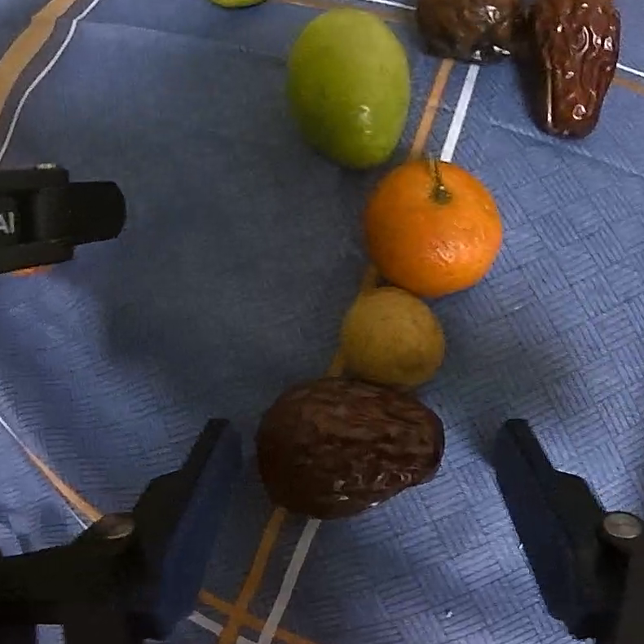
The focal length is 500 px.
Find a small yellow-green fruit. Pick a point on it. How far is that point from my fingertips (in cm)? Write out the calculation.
Where the fingertips would meet: at (366, 436), depth ≈ 12.9 cm
Small yellow-green fruit: at (391, 336), depth ≈ 11.7 cm
Forward = object depth - fingertip depth = 11.7 - 12.9 = -1.2 cm
Right of the fingertips ≈ 0.6 cm
Down from the fingertips ≈ -2.8 cm
Distance = √(forward² + right² + down²) = √((-1.2)² + 0.6² + (-2.8)²) = 3.1 cm
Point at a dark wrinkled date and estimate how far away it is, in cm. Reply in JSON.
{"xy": [350, 447], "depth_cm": 10.5}
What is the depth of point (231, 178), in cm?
15.7
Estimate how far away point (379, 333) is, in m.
0.117
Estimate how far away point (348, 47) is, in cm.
12.6
